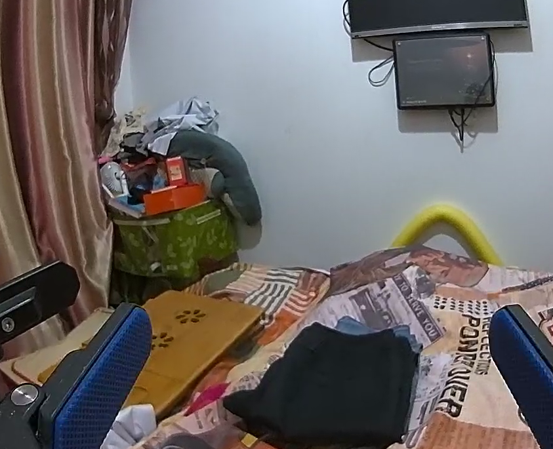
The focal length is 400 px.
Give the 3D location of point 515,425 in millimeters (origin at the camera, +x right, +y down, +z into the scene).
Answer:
(315, 283, 436)

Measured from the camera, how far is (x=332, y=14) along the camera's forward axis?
1578 millimetres

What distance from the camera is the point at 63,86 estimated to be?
1643 mm

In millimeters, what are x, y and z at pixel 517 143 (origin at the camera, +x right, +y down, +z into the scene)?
(951, -312, 1385)

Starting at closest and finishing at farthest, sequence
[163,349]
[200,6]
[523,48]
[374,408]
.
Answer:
[374,408] → [163,349] → [523,48] → [200,6]

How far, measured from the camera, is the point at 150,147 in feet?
6.354

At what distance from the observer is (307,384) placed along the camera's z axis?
598 mm

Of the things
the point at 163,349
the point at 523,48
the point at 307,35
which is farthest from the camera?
the point at 307,35

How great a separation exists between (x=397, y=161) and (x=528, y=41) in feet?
2.484

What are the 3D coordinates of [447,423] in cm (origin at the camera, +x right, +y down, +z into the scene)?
(22.5, 27.7, 47.2)

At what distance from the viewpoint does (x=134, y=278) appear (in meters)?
1.964

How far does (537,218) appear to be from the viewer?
142.1cm

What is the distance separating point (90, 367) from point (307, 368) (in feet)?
1.903

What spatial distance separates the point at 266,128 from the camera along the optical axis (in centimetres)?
187.0

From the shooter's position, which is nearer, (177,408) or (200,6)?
(177,408)

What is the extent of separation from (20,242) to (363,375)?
1502 mm

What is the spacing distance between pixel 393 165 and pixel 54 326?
161.0 centimetres

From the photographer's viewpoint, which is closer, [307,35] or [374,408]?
[374,408]

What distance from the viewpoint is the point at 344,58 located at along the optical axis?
161.5 cm

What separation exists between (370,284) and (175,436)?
1.865ft

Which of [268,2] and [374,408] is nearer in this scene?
[374,408]

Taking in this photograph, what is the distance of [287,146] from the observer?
6.049 ft

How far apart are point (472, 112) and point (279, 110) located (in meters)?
0.855
